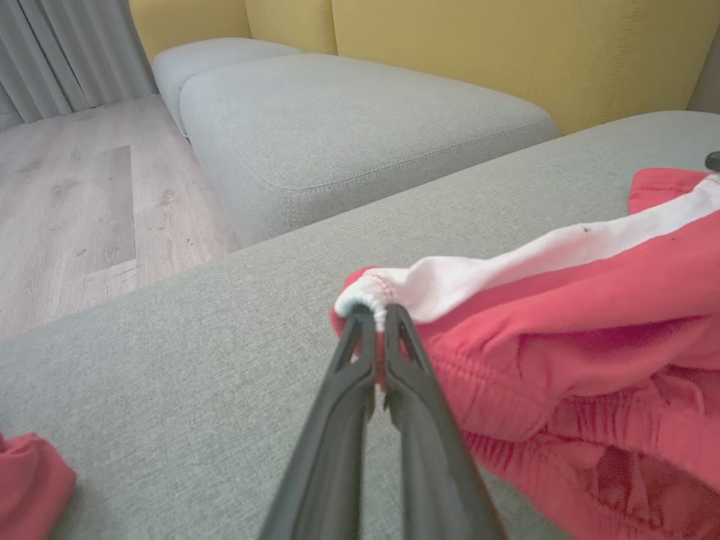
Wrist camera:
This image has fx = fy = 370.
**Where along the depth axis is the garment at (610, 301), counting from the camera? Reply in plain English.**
The depth is 9.9 centimetres.

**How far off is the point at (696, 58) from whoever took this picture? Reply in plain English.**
I'd estimate 64.5 centimetres.

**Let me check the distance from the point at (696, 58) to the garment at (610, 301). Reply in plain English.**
Around 88.3 centimetres, point to point.

